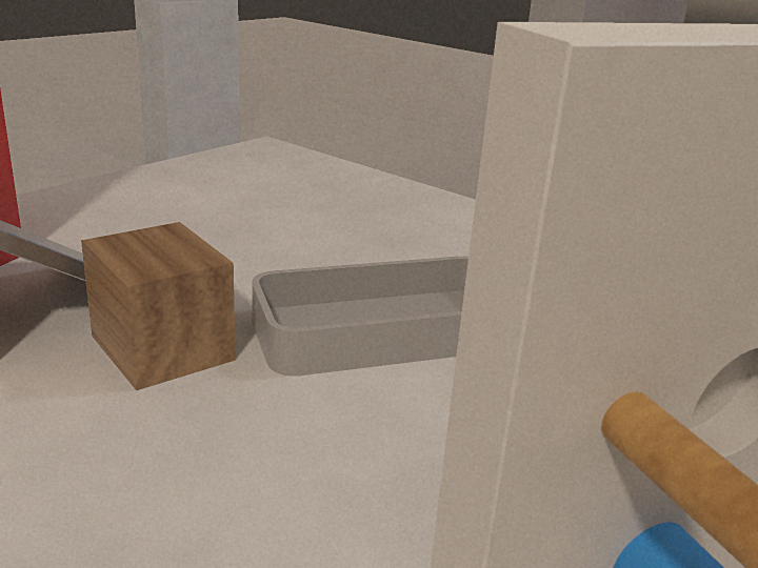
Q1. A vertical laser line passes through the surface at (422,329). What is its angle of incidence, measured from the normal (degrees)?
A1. 90 deg

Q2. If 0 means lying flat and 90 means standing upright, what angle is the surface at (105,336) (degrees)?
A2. 90 deg

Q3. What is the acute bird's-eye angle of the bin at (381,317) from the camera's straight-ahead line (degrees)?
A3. 70 deg

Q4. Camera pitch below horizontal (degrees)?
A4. 26 deg

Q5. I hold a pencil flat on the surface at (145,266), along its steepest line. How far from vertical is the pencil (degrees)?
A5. 90 deg

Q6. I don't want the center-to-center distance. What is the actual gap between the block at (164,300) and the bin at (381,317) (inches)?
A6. 0.5 in

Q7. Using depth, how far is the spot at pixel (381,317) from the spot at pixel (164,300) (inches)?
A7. 4.1 in

